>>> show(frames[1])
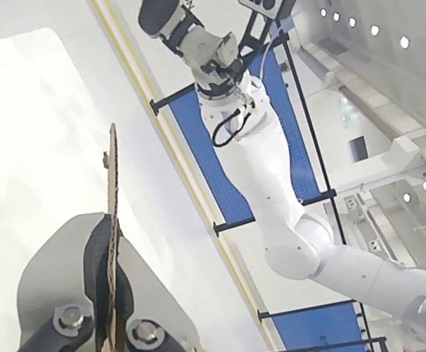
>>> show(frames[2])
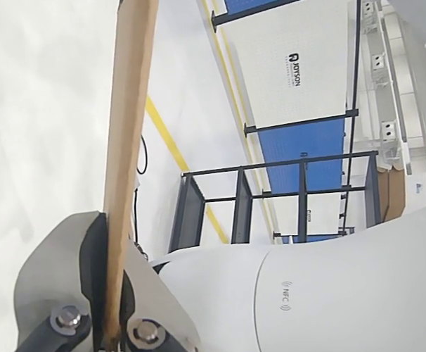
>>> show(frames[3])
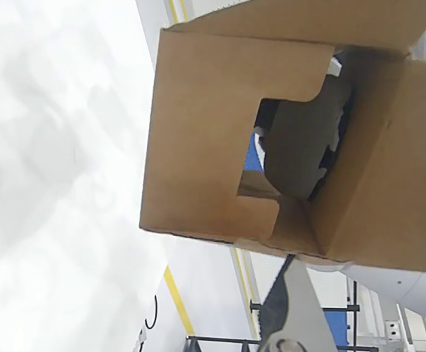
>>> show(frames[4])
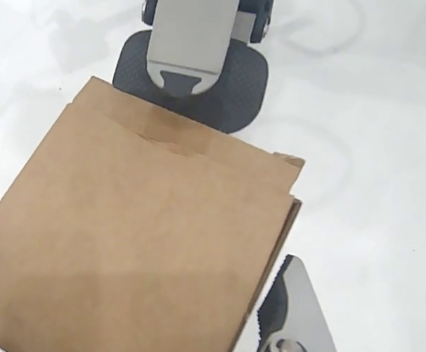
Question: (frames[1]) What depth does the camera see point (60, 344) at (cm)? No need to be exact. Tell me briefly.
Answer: Point (60, 344) lies at roughly 7 centimeters from the camera.

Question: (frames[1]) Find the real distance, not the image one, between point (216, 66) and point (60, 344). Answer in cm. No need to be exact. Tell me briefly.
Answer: The distance from point (216, 66) to point (60, 344) is 45 centimeters.

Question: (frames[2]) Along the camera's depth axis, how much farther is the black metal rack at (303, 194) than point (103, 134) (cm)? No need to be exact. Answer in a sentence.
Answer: The black metal rack at (303, 194) is farther from the camera than point (103, 134) by 166 centimeters.

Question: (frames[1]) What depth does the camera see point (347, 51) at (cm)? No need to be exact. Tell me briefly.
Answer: Measured from the camera, point (347, 51) is 684 centimeters away.

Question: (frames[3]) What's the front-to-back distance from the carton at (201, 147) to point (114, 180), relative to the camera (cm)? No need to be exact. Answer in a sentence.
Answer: The front-to-back separation from the carton at (201, 147) back to point (114, 180) is 34 centimeters.

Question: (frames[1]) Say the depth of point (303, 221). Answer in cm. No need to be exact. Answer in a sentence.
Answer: Relative to the camera, point (303, 221) sits at a depth of 68 centimeters.

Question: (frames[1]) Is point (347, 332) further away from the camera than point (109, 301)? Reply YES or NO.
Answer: YES

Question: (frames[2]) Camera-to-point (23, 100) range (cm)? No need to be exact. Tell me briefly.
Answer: In camera coordinates, point (23, 100) has a depth of 29 centimeters.

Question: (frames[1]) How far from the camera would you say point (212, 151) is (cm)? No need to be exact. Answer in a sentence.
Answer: The estimated depth of point (212, 151) from the camera is 335 centimeters.

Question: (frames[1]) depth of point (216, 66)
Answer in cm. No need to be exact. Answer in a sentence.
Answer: The estimated depth of point (216, 66) from the camera is 48 centimeters.

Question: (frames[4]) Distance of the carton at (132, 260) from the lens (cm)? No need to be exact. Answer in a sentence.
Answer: From the lens, the carton at (132, 260) is about 9 centimeters away.

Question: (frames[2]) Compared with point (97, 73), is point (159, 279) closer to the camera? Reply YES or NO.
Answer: YES

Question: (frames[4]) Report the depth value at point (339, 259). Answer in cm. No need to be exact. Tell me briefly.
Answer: Point (339, 259) sits 19 centimeters from the camera.

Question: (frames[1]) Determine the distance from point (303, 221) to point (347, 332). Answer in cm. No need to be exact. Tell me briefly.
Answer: The estimated distance from point (347, 332) to point (303, 221) is 380 centimeters.

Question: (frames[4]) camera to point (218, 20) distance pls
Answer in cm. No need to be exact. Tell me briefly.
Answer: The image puts point (218, 20) at a depth of 10 centimeters.

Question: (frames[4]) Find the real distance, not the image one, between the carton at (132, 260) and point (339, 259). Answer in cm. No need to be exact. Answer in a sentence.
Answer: The estimated distance from point (339, 259) to the carton at (132, 260) is 14 centimeters.

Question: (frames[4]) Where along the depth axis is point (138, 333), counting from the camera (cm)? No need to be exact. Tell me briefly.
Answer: The distance from the camera to point (138, 333) is 8 centimeters.

